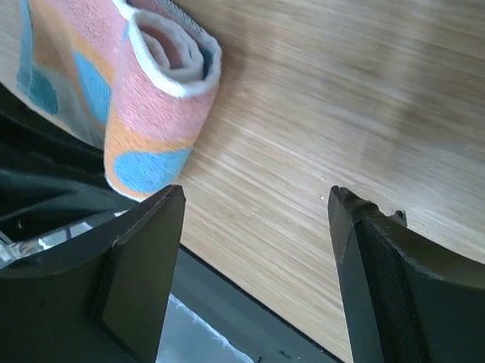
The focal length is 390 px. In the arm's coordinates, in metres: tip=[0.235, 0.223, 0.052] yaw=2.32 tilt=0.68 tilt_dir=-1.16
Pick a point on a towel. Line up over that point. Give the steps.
Towel: pixel (118, 65)
Where the gripper would land: (310, 142)
Offset right in the picture ≈ -0.076 m
Offset up in the picture ≈ 0.028 m
Picture right, in the arm's axes = (cos(yaw), sin(yaw)) = (cos(2.32), sin(2.32)) = (-0.681, 0.732)
Picture up, in the arm's axes = (-sin(yaw), cos(yaw)) = (-0.732, -0.681)
Move = offset right × picture right + offset up × picture up = -0.076 × (-0.681, 0.732) + 0.028 × (-0.732, -0.681) = (0.031, -0.075) m
Target = tip + move = (0.235, 0.223) + (0.031, -0.075) = (0.266, 0.148) m
Length of the move = √(0.031² + (-0.075)²) = 0.081 m
Already lined up (within 0.02 m)? 0.081 ≥ 0.02, so no
